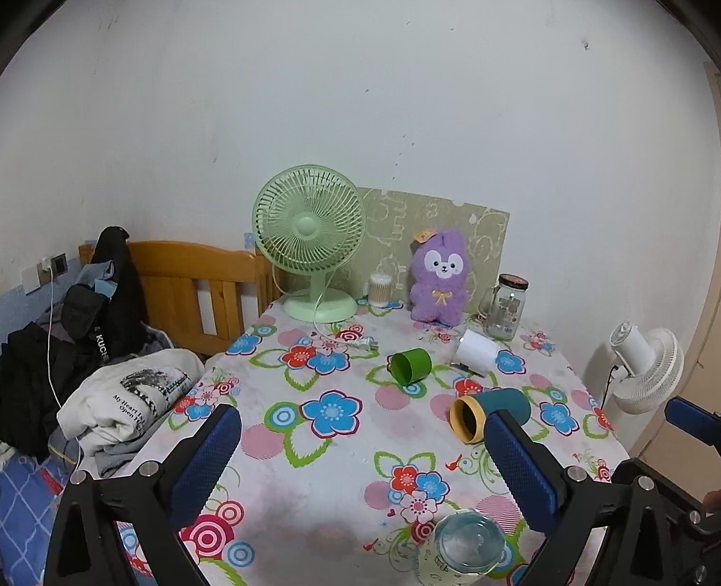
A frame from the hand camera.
The camera is separated from point (165, 197) by 73.5 cm.
The real-world distance between point (460, 564) and point (455, 263) is approximately 59.7 cm.
When point (460, 564) and point (455, 263) are compared by distance to the camera, the closer is point (460, 564).
